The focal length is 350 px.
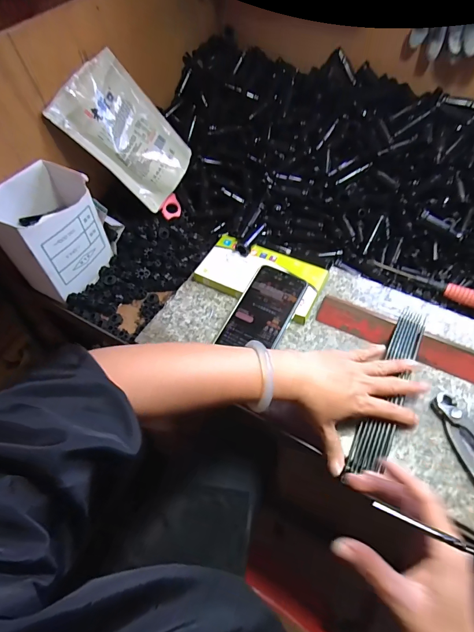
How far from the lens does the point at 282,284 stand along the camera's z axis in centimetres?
48.6

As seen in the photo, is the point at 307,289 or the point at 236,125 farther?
the point at 236,125

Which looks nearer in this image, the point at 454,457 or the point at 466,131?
the point at 454,457

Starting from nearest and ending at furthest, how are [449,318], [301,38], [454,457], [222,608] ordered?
[222,608] < [454,457] < [449,318] < [301,38]

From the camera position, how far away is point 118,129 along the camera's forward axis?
0.539 meters

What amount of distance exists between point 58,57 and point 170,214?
250mm

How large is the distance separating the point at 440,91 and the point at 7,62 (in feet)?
2.122

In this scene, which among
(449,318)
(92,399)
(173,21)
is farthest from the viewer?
(173,21)

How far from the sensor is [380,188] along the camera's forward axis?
589 millimetres

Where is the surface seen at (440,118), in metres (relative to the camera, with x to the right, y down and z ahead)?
(0.333, -0.323, 0.578)

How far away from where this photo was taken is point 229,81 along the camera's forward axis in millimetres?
686

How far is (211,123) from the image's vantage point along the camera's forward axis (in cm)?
66.3

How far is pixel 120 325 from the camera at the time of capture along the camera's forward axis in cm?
52.3

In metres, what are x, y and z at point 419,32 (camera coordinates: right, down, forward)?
(0.291, -0.453, 0.563)

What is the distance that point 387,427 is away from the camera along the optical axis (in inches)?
15.34

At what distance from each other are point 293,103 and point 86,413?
668 mm

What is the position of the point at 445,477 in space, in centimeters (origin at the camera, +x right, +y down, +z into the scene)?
(22.2, 17.2, 37.5)

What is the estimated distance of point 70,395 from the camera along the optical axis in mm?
243

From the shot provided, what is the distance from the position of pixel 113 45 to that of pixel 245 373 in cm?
53.3

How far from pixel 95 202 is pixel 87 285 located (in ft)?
0.424

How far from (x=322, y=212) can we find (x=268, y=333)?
24.8 centimetres

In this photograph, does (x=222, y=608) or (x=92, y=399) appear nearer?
(x=92, y=399)

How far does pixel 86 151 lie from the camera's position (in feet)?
1.719
